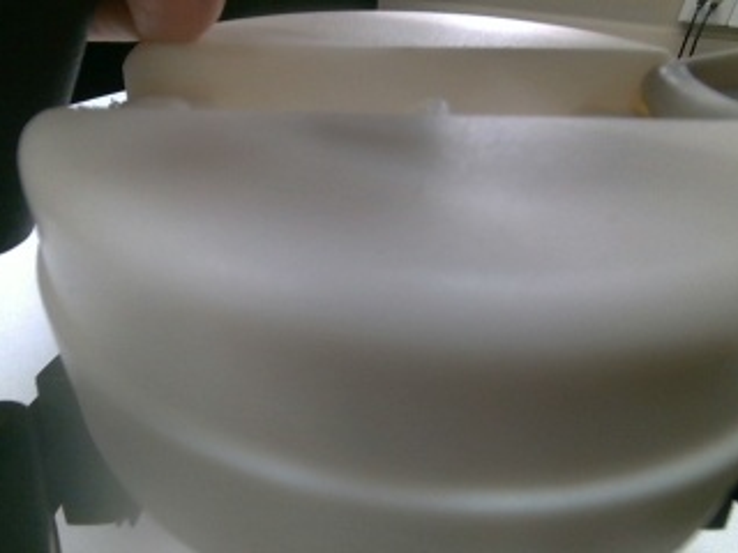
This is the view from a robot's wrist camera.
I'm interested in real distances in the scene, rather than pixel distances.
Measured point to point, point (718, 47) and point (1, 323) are 1.322 m apart.
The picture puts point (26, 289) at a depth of 0.203 m.
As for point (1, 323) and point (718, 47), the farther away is point (718, 47).
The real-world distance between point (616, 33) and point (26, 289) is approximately 1.314 m.
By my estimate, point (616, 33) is 1.168 m from the camera.
